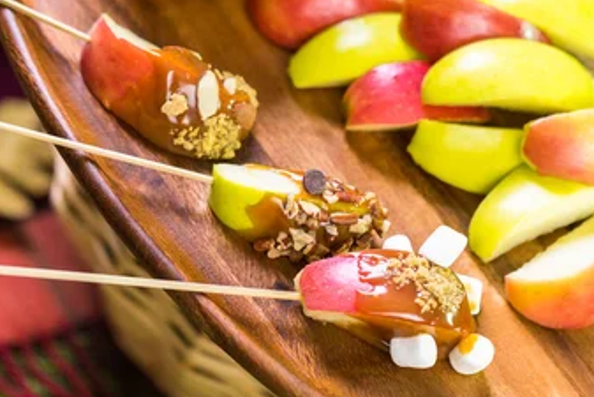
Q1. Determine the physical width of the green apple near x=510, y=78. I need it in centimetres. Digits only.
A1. 3

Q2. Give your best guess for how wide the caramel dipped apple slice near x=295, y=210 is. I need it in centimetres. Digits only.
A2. 3

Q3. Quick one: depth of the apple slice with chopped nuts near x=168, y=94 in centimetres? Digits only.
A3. 66

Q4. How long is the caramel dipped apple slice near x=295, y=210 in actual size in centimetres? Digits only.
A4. 7

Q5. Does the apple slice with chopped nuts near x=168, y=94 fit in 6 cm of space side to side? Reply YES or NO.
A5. YES

